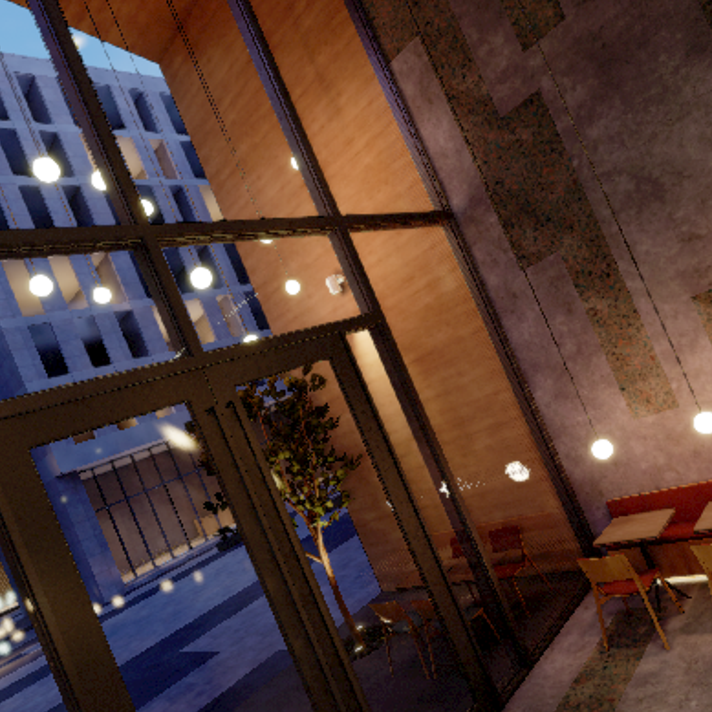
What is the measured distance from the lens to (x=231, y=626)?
42.4 feet

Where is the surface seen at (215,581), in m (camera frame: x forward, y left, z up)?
(19.59, 4.70, -7.65)

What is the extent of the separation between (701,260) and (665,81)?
1674 millimetres

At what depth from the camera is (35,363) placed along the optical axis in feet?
87.8

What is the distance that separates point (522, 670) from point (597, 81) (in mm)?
5675

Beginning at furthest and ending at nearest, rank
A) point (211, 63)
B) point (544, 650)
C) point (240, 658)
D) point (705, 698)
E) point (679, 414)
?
point (240, 658)
point (211, 63)
point (679, 414)
point (544, 650)
point (705, 698)

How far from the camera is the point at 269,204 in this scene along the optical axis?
9.27m

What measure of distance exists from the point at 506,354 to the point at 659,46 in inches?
132

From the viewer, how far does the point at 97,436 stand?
89.5ft

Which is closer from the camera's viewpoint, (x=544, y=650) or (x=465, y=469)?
(x=544, y=650)

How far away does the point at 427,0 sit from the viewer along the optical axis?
269 inches

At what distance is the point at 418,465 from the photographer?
8.35 metres

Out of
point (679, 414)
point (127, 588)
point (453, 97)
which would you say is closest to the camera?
point (679, 414)

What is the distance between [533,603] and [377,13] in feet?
23.8

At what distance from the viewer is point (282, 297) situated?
9530mm

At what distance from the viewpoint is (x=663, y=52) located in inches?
211

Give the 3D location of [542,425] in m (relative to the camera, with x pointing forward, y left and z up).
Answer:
(6.85, -2.24, -0.85)

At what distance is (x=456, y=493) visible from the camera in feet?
17.8

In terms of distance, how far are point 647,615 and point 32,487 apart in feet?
17.2

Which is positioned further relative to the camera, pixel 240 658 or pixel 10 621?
pixel 10 621

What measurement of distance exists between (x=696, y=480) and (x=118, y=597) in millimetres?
26368

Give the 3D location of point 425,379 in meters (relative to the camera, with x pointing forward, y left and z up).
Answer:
(7.94, -0.97, -0.35)

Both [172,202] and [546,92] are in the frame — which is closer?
[546,92]
